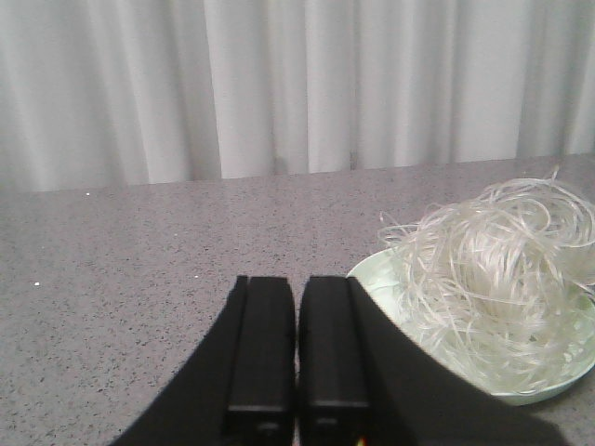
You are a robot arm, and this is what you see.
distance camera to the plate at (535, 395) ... 27 cm.
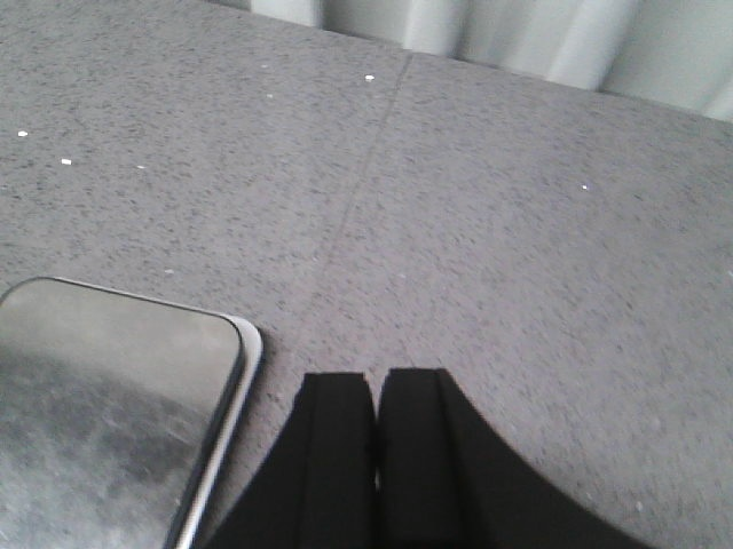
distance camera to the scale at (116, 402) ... 28 cm.
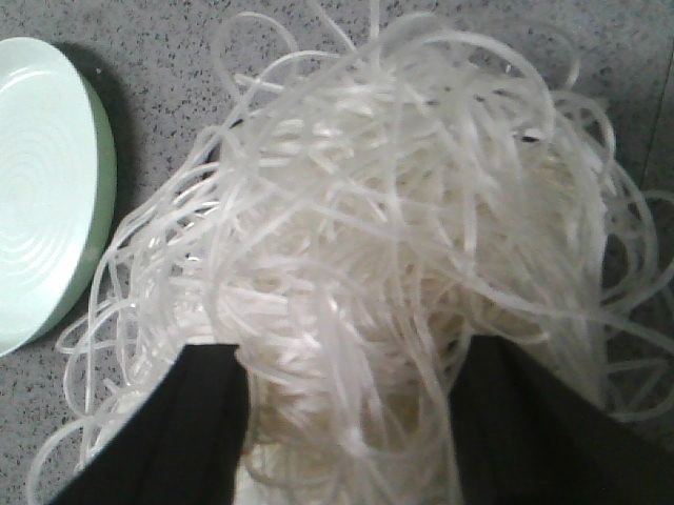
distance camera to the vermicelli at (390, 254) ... 12 cm.
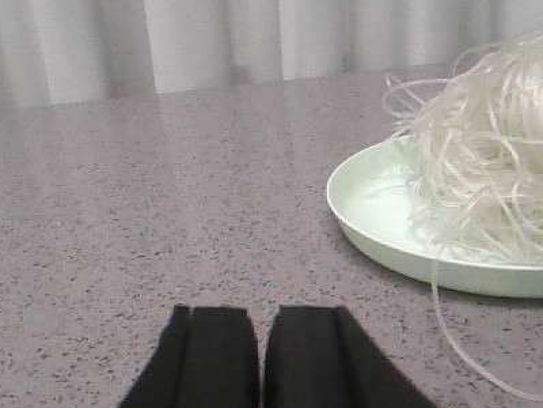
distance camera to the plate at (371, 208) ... 38 cm.
